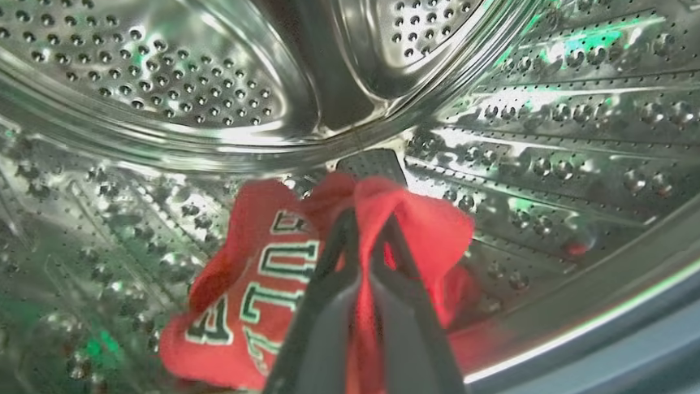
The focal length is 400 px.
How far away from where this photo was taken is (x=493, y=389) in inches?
6.84

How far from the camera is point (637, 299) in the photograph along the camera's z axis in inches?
6.22

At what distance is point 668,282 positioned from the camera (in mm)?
152

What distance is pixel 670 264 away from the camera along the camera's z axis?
15.4 centimetres

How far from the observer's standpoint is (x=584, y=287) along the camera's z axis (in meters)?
0.182
